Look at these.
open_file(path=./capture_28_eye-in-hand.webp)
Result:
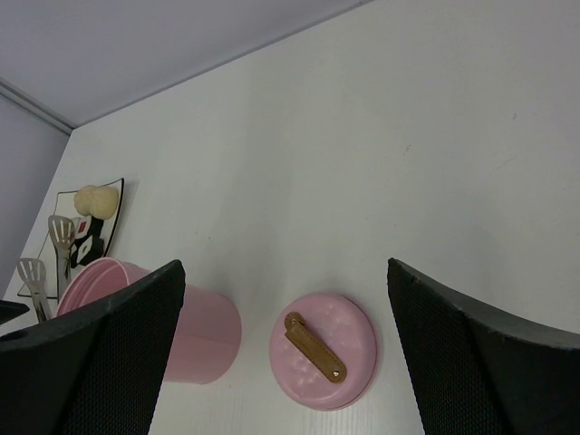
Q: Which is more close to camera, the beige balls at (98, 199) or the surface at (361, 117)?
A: I'd say the surface at (361, 117).
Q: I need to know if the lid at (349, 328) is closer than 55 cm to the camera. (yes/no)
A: Yes
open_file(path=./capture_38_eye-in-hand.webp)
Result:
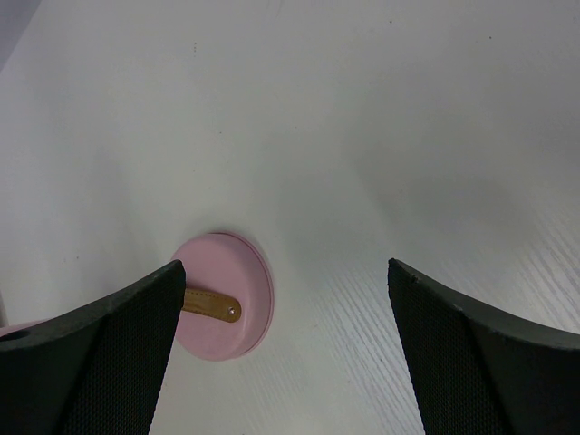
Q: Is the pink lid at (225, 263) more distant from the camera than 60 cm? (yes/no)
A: No
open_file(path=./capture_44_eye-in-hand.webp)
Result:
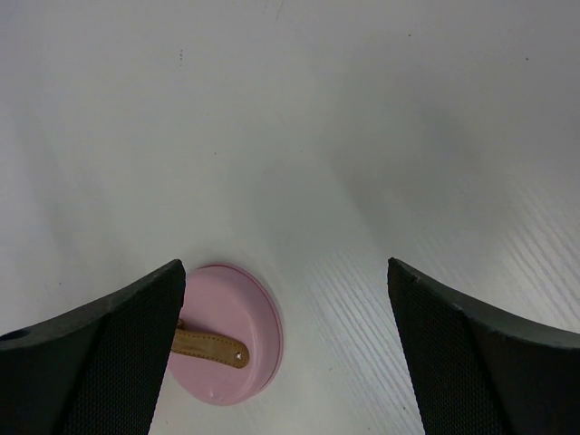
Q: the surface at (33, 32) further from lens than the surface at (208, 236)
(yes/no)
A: Yes
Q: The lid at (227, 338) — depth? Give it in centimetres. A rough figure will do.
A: The camera is 25 cm from the lid at (227, 338).
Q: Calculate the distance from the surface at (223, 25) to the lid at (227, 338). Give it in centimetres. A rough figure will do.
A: That's roughly 24 cm.
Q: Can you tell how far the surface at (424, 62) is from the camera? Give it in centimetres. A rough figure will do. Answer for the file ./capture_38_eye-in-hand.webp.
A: The depth is 23 cm.
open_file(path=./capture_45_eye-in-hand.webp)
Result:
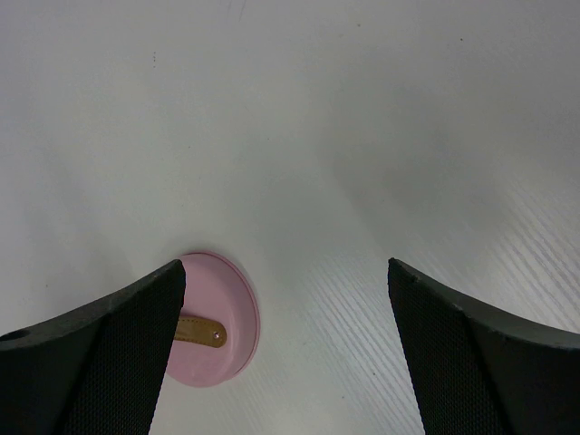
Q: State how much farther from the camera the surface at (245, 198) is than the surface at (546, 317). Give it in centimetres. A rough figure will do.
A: Roughly 8 cm farther from the camera.
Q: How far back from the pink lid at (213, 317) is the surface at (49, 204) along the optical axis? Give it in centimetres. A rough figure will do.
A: Close to 13 cm.
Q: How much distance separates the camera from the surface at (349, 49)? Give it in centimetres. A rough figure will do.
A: Depth: 24 cm.
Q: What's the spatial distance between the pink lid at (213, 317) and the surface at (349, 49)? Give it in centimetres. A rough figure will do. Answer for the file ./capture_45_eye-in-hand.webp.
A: They're about 21 cm apart.
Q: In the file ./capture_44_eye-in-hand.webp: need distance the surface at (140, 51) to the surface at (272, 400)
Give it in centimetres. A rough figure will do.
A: It's about 32 cm.
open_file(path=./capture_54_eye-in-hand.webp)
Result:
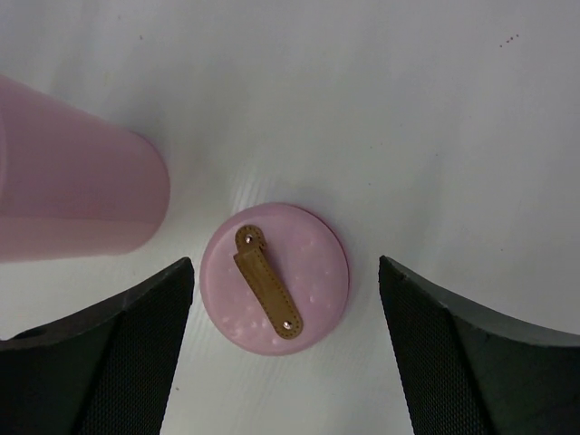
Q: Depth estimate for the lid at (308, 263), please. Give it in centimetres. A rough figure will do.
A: The depth is 24 cm.
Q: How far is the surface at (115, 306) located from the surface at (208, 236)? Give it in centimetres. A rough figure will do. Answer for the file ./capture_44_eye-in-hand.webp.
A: 20 cm or so.
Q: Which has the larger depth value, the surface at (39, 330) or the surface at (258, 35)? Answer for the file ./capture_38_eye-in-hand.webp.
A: The surface at (258, 35), by depth.
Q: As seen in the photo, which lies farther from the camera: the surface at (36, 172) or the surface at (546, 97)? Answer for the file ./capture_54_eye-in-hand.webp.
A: The surface at (546, 97), I'd say.
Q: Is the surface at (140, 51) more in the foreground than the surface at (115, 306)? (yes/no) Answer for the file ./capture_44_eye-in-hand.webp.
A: No
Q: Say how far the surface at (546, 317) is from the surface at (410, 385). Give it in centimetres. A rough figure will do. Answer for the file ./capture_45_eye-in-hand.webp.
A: It comes to 9 cm.
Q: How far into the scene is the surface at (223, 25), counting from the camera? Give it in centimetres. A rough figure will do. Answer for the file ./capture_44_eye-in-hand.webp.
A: That's 28 cm.
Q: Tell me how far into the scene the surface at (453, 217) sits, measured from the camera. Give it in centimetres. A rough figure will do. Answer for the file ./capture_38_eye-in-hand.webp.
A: 22 cm or so.
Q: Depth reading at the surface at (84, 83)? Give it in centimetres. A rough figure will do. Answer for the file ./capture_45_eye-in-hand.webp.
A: I'd say 36 cm.
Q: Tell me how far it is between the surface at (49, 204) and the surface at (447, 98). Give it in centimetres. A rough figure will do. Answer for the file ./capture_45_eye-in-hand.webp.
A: Somewhere around 41 cm.
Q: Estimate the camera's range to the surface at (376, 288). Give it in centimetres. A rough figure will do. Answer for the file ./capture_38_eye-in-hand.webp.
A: Depth: 24 cm.
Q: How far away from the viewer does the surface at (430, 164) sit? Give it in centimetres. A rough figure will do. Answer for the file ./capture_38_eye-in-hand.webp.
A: I'd estimate 22 cm.
